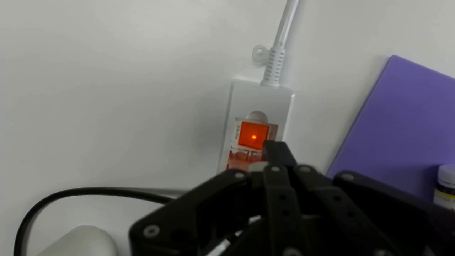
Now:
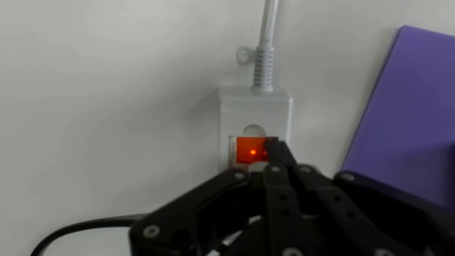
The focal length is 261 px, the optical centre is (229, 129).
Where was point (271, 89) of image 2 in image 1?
[277, 85]
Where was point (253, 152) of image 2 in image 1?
[254, 137]
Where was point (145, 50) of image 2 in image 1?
[173, 37]
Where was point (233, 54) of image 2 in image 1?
[248, 53]
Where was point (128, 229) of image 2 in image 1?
[123, 200]
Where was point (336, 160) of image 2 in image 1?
[325, 161]
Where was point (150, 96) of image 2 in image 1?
[169, 78]
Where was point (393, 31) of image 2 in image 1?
[384, 58]
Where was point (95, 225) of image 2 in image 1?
[93, 192]
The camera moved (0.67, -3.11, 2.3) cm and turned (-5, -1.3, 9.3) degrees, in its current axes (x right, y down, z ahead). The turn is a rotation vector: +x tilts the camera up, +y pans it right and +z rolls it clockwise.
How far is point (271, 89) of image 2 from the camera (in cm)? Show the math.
Match in image 1: (277, 85)
Lens distortion: small
With the camera's turn undone = (277, 85) rotated by (5, 1.3, -9.3) degrees = (274, 53)
Disparity in y = 53 - 89 = -36 px
Pixels from centre = 53 - 129 = -76 px
Depth = (focal length · move down - pixels from centre · move ahead) / disparity = (261 · (-3.11) - (-76) · 2.3) / (-36) = (-811.71 - (-174.8)) / (-36) = -636.91 / (-36) = 17.7 cm
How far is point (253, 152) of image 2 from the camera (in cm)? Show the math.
Match in image 1: (254, 137)
Lens distortion: small
With the camera's turn undone = (254, 137) rotated by (5, 1.3, -9.3) degrees = (259, 110)
Disparity in y = 110 - 152 = -42 px
Pixels from centre = 110 - 129 = -19 px
Depth = (focal length · move down - pixels from centre · move ahead) / disparity = (261 · (-3.11) - (-19) · 2.3) / (-42) = (-811.71 - (-43.7)) / (-42) = -768.01 / (-42) = 18.3 cm
